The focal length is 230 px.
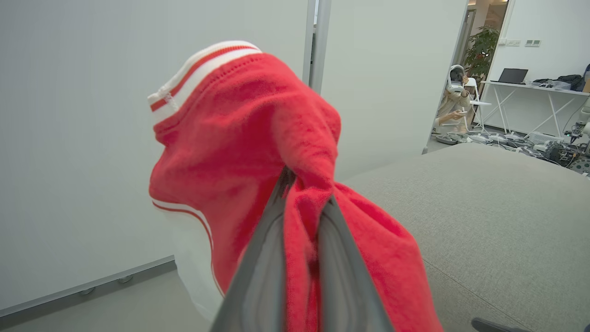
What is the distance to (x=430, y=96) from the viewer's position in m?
1.21

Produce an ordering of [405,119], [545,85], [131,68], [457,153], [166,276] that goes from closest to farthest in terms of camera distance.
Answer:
[131,68]
[166,276]
[457,153]
[405,119]
[545,85]

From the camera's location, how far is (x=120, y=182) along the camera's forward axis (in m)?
0.52

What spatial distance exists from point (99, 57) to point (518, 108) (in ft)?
13.19

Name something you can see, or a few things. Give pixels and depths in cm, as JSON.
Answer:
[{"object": "potted plant", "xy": [481, 46], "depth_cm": 295.6}, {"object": "white bench", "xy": [534, 86], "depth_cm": 244.4}, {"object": "seated person", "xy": [454, 102], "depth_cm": 223.3}, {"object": "laptop", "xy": [513, 75], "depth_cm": 269.9}]

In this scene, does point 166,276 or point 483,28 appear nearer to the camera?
point 166,276

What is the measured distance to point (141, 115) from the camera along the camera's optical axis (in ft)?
1.63

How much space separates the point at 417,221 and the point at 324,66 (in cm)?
54.8

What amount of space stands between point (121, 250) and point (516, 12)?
424.5 centimetres

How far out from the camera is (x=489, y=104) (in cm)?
291.9

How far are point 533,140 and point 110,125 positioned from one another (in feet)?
12.80

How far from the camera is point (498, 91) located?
290.5cm

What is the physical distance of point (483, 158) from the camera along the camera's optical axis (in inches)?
31.50

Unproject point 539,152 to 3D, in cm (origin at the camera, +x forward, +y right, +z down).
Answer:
(231.8, 266.3, -4.3)

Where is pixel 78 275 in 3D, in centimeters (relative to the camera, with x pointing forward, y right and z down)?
(52.9, -54.5, 30.0)

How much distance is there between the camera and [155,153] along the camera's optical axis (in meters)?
0.54

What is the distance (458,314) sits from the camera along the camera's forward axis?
1.095 ft

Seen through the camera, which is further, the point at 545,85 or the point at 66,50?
the point at 545,85
